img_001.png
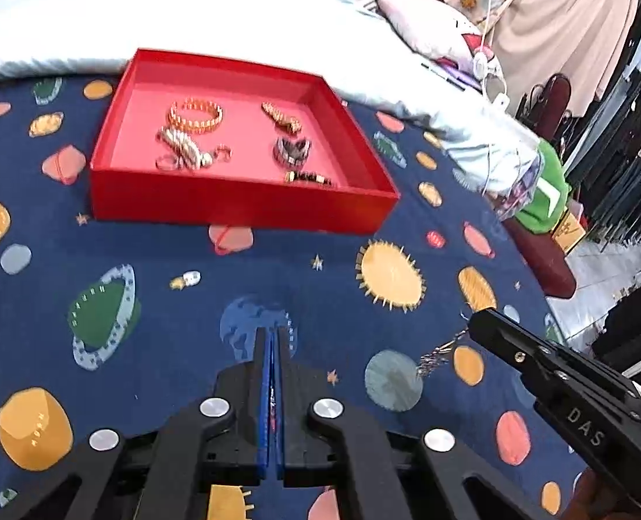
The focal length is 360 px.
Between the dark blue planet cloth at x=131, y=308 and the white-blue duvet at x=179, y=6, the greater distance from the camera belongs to the white-blue duvet.
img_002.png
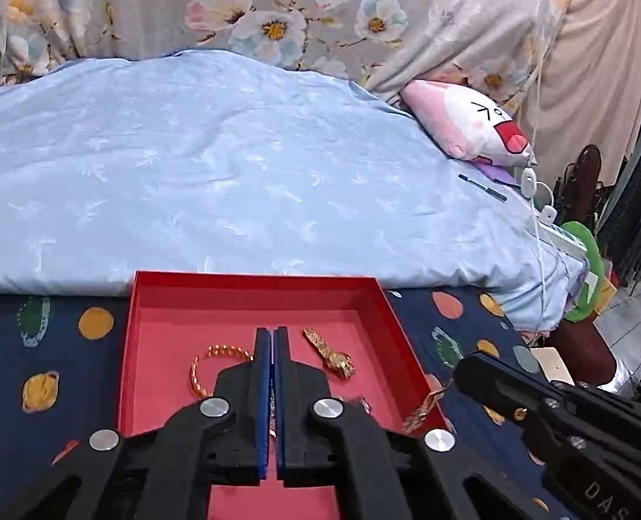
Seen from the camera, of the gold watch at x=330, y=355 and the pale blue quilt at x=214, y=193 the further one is the pale blue quilt.
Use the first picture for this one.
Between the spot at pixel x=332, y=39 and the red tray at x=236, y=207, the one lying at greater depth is the spot at pixel x=332, y=39.
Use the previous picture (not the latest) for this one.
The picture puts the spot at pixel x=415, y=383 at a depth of 25.0 centimetres.
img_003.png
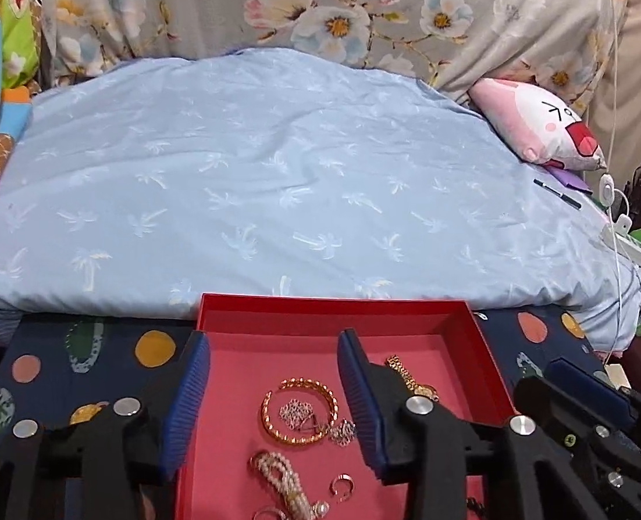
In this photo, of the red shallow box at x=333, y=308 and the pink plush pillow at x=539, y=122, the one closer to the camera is the red shallow box.
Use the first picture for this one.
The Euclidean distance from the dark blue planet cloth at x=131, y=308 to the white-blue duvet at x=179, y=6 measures 60.0 centimetres.
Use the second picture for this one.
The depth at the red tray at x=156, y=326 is 30.5 centimetres.
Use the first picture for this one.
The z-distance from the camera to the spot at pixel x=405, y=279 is 31.4 centimetres.
